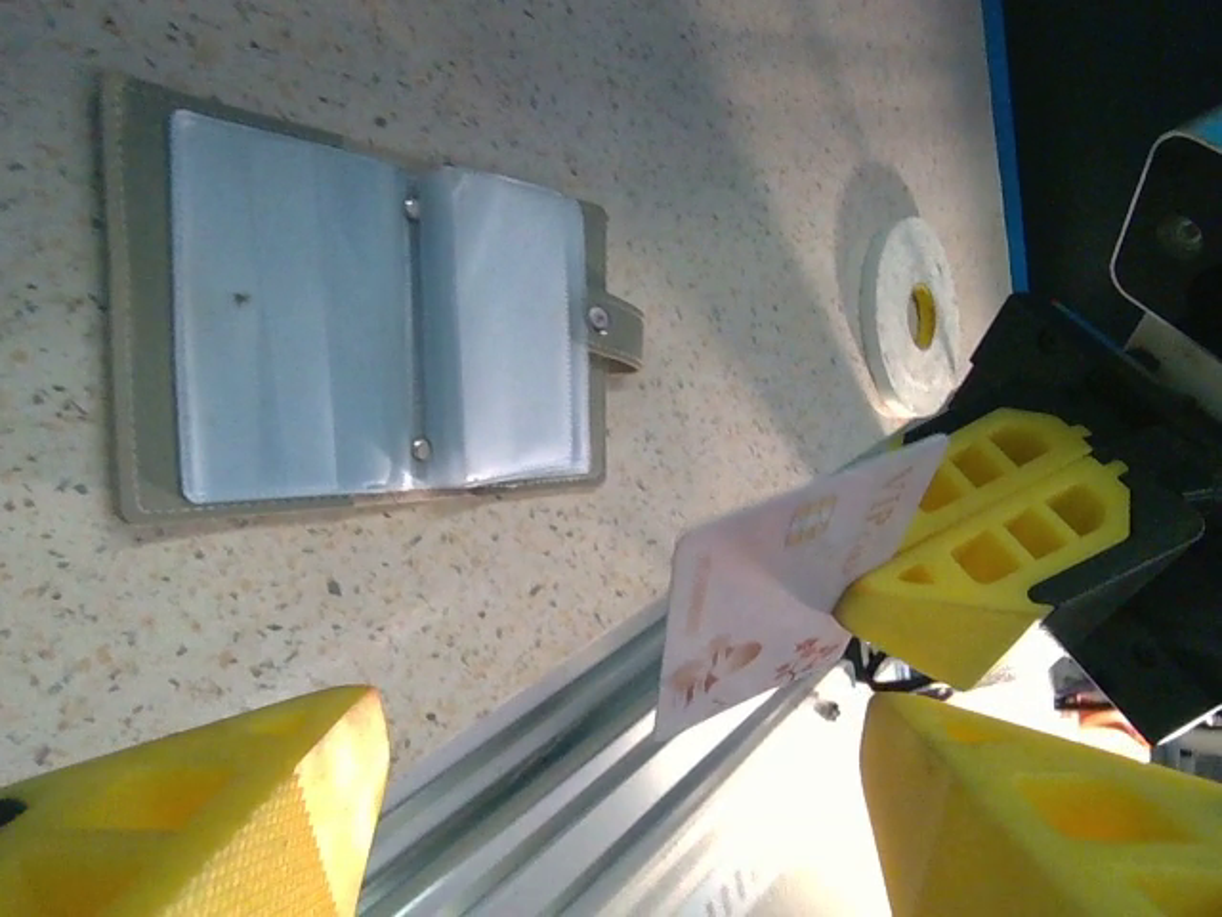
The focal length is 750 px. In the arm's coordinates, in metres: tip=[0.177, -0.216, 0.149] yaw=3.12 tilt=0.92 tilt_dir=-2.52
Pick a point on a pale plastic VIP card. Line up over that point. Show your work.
Pale plastic VIP card: at (760, 574)
Going straight down, the gripper lands at: (232, 599)
Gap right in the image ≈ 0.049 m
Gap up in the image ≈ 0.014 m
Image right, in the arm's axes = (cos(yaw), sin(yaw)) = (cos(3.12), sin(3.12)) = (-1.000, 0.022)
Image up, in the arm's axes = (-sin(yaw), cos(yaw)) = (-0.022, -1.000)
Move = gap right · image right + gap up · image up = 0.049 · (-1.000, 0.022) + 0.014 · (-0.022, -1.000) = (-0.049, -0.013) m
Goal = tip + move = (0.177, -0.216) + (-0.049, -0.013) = (0.128, -0.229) m
Distance to move = √((-0.049)² + (-0.013)²) = 0.051 m
Lined up before moving (within 0.02 m)? 0.051 ≥ 0.02, so no
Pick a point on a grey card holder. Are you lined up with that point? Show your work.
Grey card holder: at (350, 325)
Going straight down, the gripper lands at: (232, 599)
Gap right in the image ≈ 0.026 m
Gap up in the image ≈ 0.074 m
Image right, in the arm's axes = (cos(yaw), sin(yaw)) = (cos(3.12), sin(3.12)) = (-1.000, 0.022)
Image up, in the arm's axes = (-sin(yaw), cos(yaw)) = (-0.022, -1.000)
Move = gap right · image right + gap up · image up = 0.026 · (-1.000, 0.022) + 0.074 · (-0.022, -1.000) = (-0.028, -0.073) m
Goal = tip + move = (0.177, -0.216) + (-0.028, -0.073) = (0.149, -0.289) m
Distance to move = √((-0.028)² + (-0.073)²) = 0.078 m
Lined up (within 0.02 m)? 0.078 ≥ 0.02, so no
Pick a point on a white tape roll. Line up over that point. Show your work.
White tape roll: at (909, 310)
Going straight down, the gripper lands at: (232, 599)
Gap right in the image ≈ 0.397 m
Gap up in the image ≈ 0.137 m
Image right, in the arm's axes = (cos(yaw), sin(yaw)) = (cos(3.12), sin(3.12)) = (-1.000, 0.022)
Image up, in the arm's axes = (-sin(yaw), cos(yaw)) = (-0.022, -1.000)
Move = gap right · image right + gap up · image up = 0.397 · (-1.000, 0.022) + 0.137 · (-0.022, -1.000) = (-0.400, -0.128) m
Goal = tip + move = (0.177, -0.216) + (-0.400, -0.128) = (-0.223, -0.344) m
Distance to move = √((-0.400)² + (-0.128)²) = 0.420 m
Lined up before moving (within 0.02 m)? 0.420 ≥ 0.02, so no
